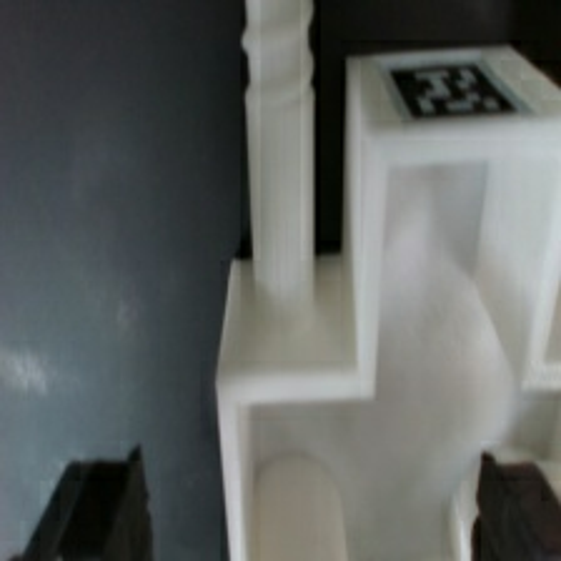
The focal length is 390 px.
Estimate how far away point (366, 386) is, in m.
0.089
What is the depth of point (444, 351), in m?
0.123
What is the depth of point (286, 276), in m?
0.095
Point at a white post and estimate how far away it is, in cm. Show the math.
Location: (279, 101)
Opposite edges: (251, 157), (311, 157)
Span in the image = 311 - 251 = 60 px
Physical span ≈ 1.3 cm
Distance from the camera = focal length · physical span / span in the image = 390 · 1.3 / 60 = 8.4 cm
